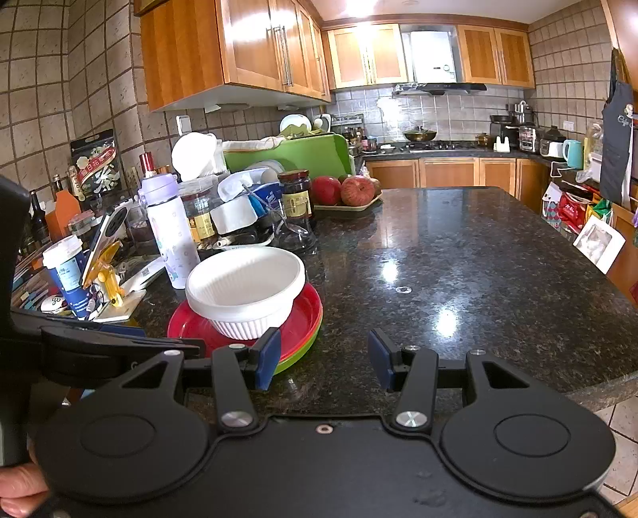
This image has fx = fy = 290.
viewer distance to pixel x=460, y=44:
2.05 meters.
pixel x=526, y=183 observed depth:
2.31 meters.
lens-to-pixel x=415, y=66 distance:
2.29 meters.
closer: pixel x=371, y=225 or pixel x=491, y=141:
Pixel x=371, y=225.
nearer to lens (pixel x=481, y=203 / pixel x=428, y=30):
Pixel x=481, y=203.
